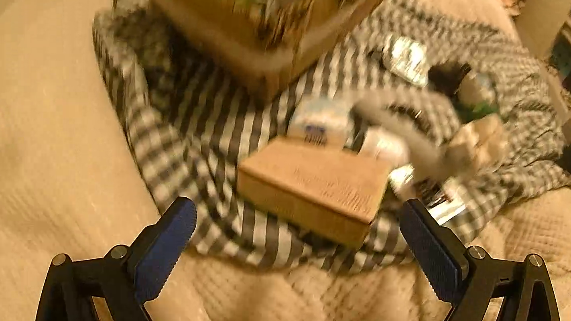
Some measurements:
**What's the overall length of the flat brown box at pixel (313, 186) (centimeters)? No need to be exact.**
10 cm.

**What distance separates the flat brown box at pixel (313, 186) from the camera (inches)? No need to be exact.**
6 in.

